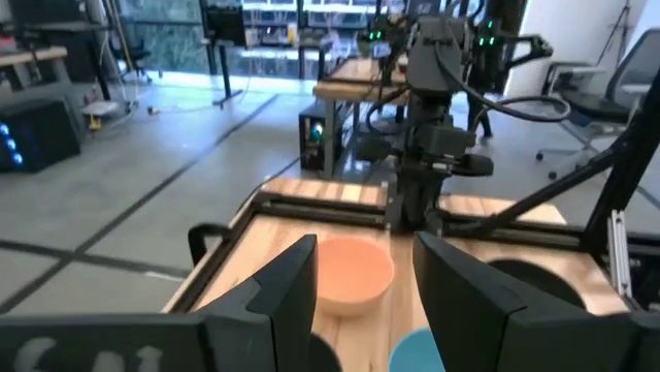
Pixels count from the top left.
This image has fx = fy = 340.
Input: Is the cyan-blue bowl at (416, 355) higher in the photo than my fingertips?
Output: no
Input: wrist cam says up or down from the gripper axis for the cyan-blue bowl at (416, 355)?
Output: down
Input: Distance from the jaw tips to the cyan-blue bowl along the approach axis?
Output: about 0.237 meters
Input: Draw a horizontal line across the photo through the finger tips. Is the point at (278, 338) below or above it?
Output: below
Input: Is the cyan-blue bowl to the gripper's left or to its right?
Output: right
